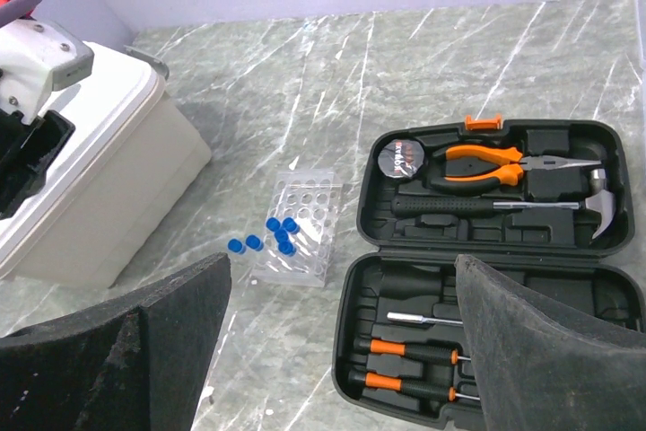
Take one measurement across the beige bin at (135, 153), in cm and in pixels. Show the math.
Physical span ≈ 26.6 cm
Edges: (23, 276), (163, 80)
Span in pixels = sqrt((163 - 23)^2 + (276 - 80)^2) = 241 px
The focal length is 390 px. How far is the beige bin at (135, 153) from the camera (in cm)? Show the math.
Depth = focal length * physical span / span in pixels = 390 * 26.6 / 241 = 43.0 cm
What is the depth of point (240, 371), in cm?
42.0
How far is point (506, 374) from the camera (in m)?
0.097
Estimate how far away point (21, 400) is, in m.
0.057
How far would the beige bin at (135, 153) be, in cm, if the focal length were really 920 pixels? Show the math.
Depth = focal length * physical span / span in pixels = 920 * 26.6 / 241 = 101.5 cm
